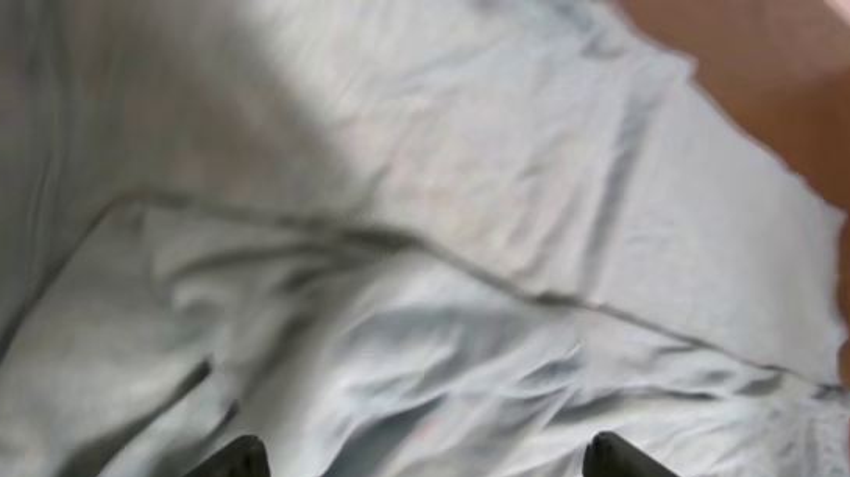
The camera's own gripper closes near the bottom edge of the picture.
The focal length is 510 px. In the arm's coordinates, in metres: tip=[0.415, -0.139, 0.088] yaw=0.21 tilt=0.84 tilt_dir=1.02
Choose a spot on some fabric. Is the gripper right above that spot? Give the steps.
Fabric: at (449, 254)
Spot straight below the gripper: (251, 405)
Offset right in the image ≈ 0.086 m
Offset up in the image ≈ 0.061 m
Image right, in the arm's axes = (cos(yaw), sin(yaw)) = (cos(0.21), sin(0.21)) = (0.978, 0.208)
Image up, in the arm's axes = (-sin(yaw), cos(yaw)) = (-0.208, 0.978)
Move = offset right · image right + offset up · image up = 0.086 · (0.978, 0.208) + 0.061 · (-0.208, 0.978) = (0.071, 0.078) m
Goal = tip + move = (0.415, -0.139) + (0.071, 0.078) = (0.486, -0.061) m
Distance to move = √(0.071² + 0.078²) = 0.105 m
Lined up (within 0.02 m)? 0.105 ≥ 0.02, so no
